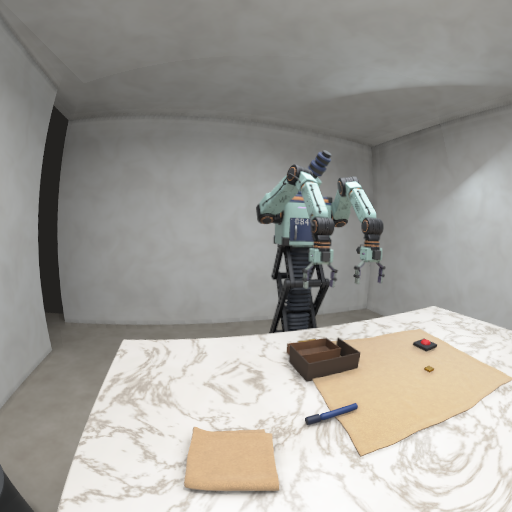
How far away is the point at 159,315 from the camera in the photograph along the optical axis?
3.042 metres

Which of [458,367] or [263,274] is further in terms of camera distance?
[263,274]

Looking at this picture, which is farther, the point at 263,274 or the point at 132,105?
the point at 263,274

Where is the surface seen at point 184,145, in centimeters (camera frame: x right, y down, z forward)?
(-89.6, -138.4, 290.9)

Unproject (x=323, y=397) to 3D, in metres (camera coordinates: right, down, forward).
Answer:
(0.197, 0.413, 0.650)

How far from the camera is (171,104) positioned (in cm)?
250.7

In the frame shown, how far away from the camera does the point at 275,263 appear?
1.534m

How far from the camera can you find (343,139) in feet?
11.536

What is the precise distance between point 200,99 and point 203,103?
10.5 centimetres

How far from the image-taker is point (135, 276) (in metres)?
2.913

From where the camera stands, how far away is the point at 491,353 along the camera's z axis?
730 millimetres

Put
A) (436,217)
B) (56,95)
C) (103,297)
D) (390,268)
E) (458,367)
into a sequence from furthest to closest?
1. (390,268)
2. (103,297)
3. (436,217)
4. (56,95)
5. (458,367)

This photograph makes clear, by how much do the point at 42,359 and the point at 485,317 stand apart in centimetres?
450.1

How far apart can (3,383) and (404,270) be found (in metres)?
4.518

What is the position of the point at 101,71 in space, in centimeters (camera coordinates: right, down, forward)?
(-141.5, -169.0, 160.1)

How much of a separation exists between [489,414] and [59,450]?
1.954 m

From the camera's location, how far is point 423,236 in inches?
110.71

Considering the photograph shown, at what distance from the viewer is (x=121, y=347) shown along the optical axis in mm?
898

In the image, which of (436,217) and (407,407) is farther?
(436,217)

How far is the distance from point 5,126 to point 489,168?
4.390 m

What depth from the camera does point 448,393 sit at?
1.842ft

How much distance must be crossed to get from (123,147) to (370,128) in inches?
128.14

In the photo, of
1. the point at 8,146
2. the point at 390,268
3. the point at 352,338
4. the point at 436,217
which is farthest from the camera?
the point at 390,268
